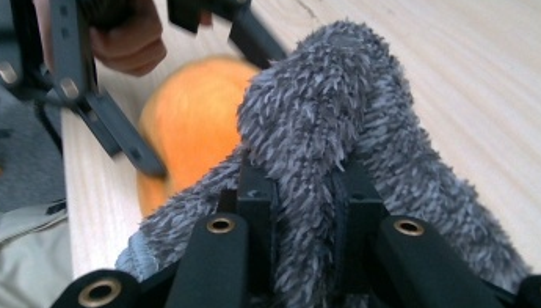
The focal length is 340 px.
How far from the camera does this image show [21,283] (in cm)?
28.6

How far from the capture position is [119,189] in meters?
0.233

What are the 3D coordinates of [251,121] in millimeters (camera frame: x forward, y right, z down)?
(85, -5, -8)

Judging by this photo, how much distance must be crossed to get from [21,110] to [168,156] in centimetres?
142.4

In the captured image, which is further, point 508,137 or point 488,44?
point 488,44

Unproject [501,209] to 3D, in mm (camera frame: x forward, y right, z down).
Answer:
(225, 149, 36)

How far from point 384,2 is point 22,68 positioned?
0.370m

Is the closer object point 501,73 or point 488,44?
point 501,73

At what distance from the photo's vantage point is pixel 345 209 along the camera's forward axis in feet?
0.236

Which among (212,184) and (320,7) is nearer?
(212,184)

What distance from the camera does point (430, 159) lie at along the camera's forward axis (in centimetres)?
9.2

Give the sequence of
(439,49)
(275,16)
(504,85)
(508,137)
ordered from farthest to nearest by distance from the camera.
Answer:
(275,16), (439,49), (504,85), (508,137)

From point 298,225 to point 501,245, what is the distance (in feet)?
0.173

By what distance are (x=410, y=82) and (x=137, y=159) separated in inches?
9.93

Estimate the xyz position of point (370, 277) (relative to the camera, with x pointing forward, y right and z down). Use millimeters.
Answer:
(71, 20, 25)

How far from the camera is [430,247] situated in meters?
0.062

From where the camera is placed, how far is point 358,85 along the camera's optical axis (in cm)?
8.3

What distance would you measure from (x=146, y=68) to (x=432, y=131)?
214 mm

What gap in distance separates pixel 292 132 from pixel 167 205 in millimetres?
39

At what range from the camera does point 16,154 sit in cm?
111.2

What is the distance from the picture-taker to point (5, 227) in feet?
1.062

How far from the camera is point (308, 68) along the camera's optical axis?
0.266 ft

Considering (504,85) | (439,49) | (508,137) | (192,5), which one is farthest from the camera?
(439,49)
